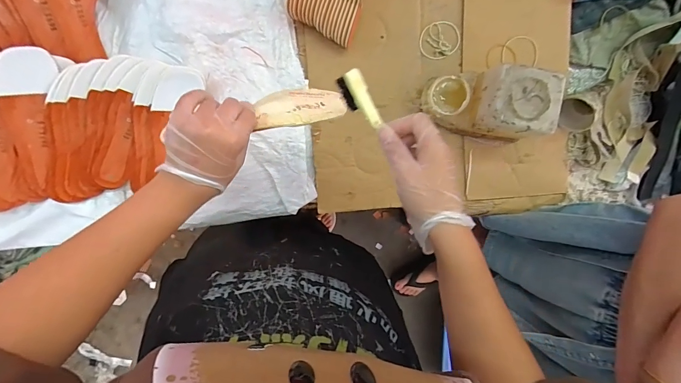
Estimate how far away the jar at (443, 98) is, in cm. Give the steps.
Edges: (421, 96), (470, 96)
Physical span ~ 9.1 cm
Span in the image = 470 - 421 = 49 px
Focal length ~ 350 px
Depth = focal length * physical span / span in the image = 350 * 9.1 / 49 = 65.0 cm
